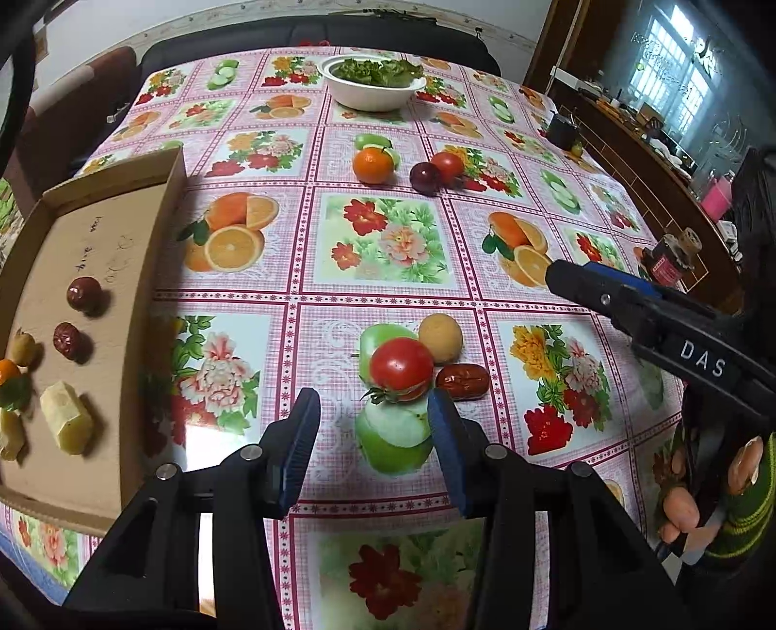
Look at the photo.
Q1. so where's the dark plum relative to the camera? x, y, z please, in mm, axes x right, y down, z forward.
A1. (45, -122, 240)

Q2. Identify the red date and give its position relative to the camera as x, y, z in mm, using the axes x right, y down, z forward.
A2. (48, 34, 152)

